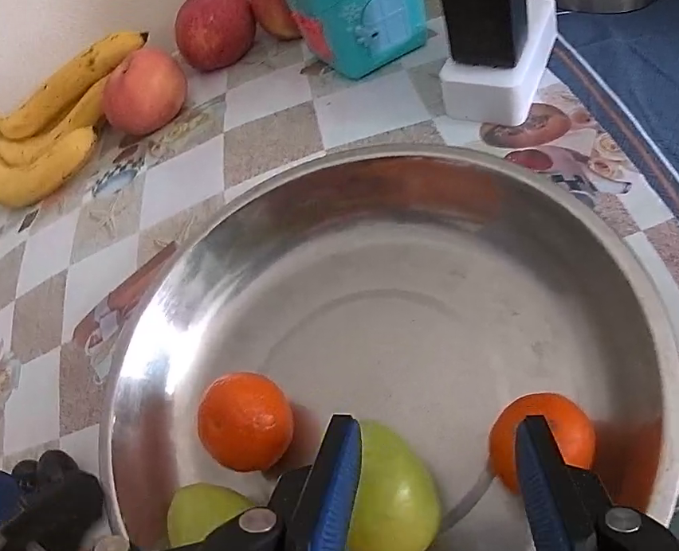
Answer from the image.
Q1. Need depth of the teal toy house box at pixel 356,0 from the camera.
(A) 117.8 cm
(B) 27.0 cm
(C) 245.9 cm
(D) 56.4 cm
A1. B

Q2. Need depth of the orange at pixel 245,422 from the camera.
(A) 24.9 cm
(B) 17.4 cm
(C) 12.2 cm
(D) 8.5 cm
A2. B

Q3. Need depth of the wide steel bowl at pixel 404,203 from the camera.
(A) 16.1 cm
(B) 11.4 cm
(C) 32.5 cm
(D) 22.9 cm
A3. D

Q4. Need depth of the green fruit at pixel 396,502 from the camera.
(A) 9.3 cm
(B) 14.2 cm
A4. B

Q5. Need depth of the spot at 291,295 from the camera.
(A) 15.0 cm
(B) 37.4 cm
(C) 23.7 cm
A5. C

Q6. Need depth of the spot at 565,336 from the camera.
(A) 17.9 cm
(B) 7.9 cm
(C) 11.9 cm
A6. A

